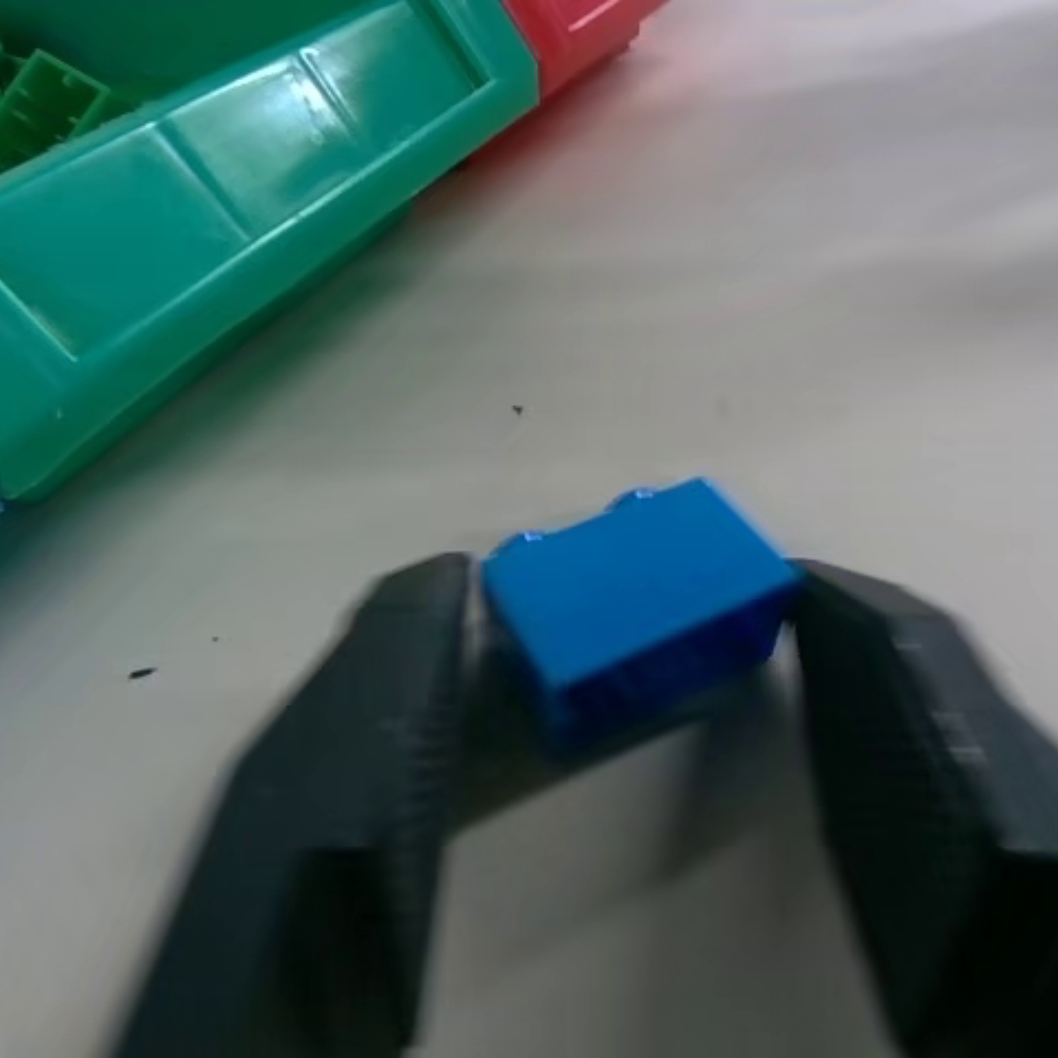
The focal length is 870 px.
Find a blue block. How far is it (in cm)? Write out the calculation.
Pixel: (635, 596)
Edge pixels: (525, 655), (769, 542)
Apparent span = sqrt((769 - 525)^2 + (655 - 542)^2) = 269 px
True span ≈ 3.2 cm
Depth = focal length * true span / apparent span = 870 * 3.2 / 269 = 10.3 cm
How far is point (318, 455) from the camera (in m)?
0.140
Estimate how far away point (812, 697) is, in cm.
10.2
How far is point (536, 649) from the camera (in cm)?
9.8
